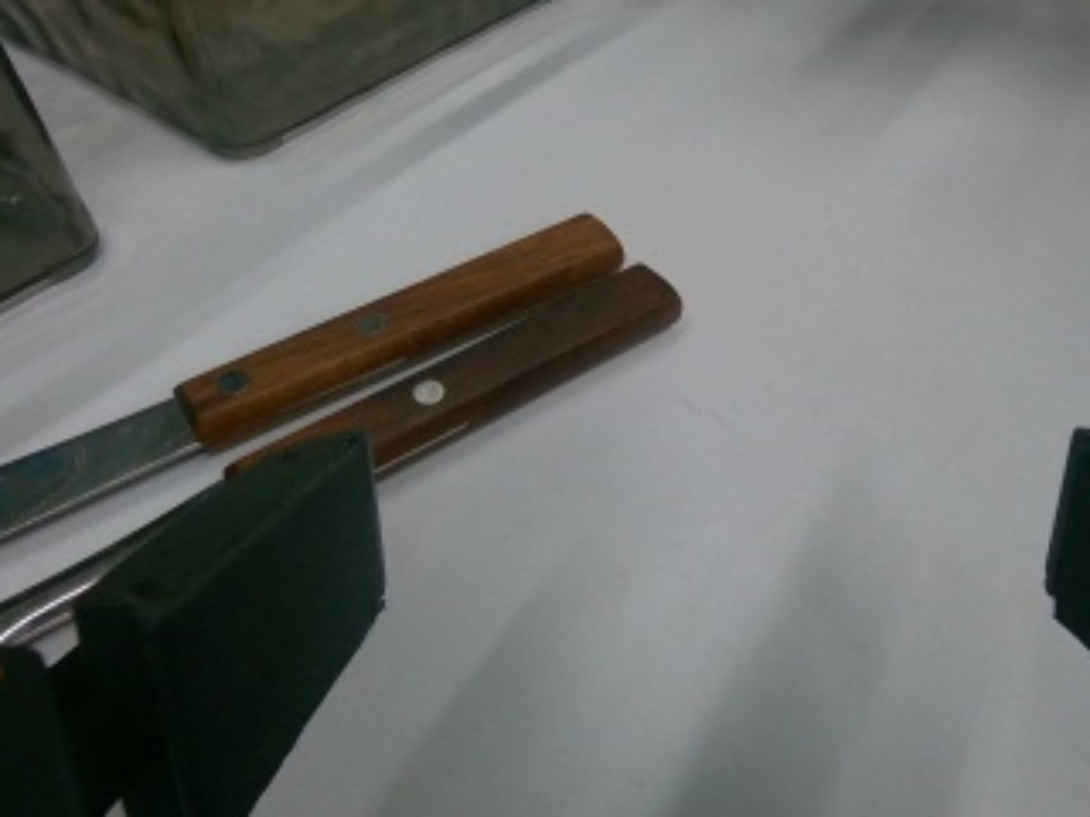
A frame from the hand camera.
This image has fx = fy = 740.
In this image, the depth of the brown wooden handle at pixel x=257, y=389 is roughly 13.8 centimetres.
For the brown wooden handle at pixel x=257, y=389, the width is 1.5 centimetres.
The actual length of the brown wooden handle at pixel x=257, y=389 is close to 9.6 centimetres.
